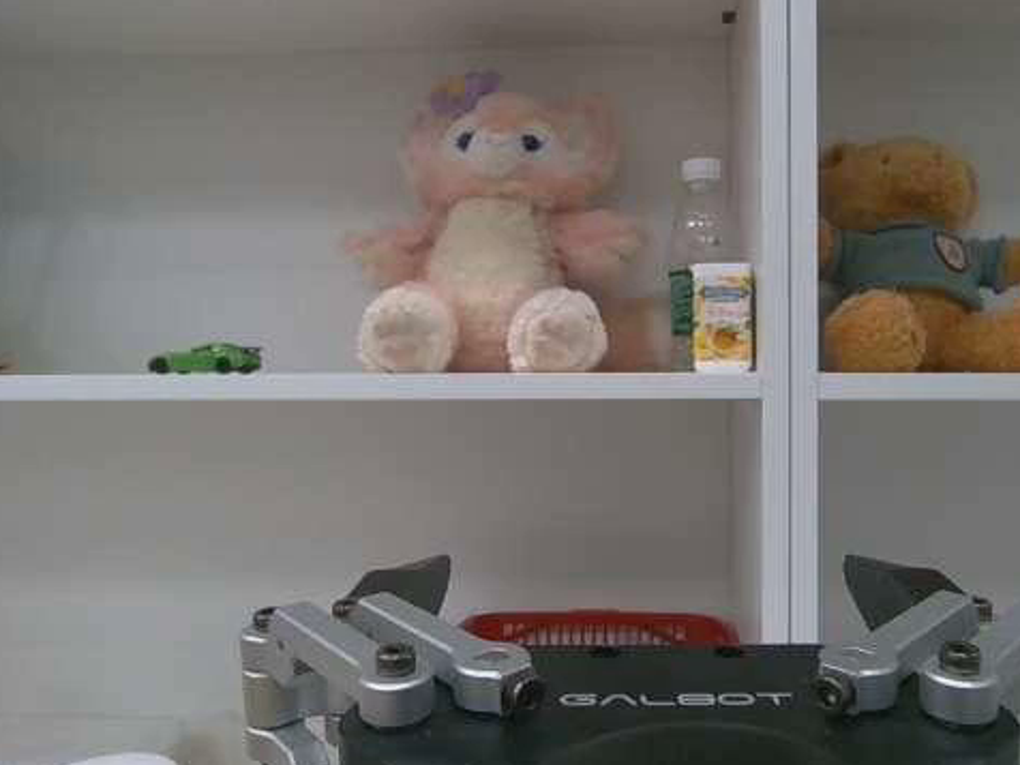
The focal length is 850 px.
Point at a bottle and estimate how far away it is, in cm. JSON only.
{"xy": [703, 238], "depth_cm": 68.8}
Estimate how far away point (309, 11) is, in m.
0.741
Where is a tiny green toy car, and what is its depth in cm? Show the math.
Position in the image: (219, 356)
Edges: (151, 358), (260, 358)
Apparent size = 260 - 151 = 109 px
Actual size: about 8.1 cm
Distance from the camera = focal length * actual size / apparent size = 850 * 8.1 / 109 = 63.2 cm
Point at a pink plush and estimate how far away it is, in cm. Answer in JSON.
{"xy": [489, 281], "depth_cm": 67.5}
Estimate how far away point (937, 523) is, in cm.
81.2
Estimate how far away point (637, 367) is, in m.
0.755
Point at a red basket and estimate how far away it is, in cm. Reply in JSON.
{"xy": [586, 628], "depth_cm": 80.4}
